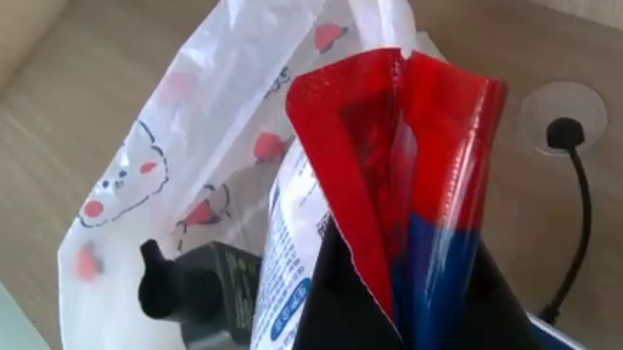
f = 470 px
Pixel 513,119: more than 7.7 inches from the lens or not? yes
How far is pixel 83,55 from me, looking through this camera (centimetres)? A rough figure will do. 57 centimetres
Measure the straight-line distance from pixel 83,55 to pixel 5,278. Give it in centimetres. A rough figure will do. 26 centimetres
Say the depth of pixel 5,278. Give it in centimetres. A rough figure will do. 49 centimetres
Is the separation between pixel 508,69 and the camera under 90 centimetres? yes
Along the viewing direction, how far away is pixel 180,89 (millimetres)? 298 millimetres
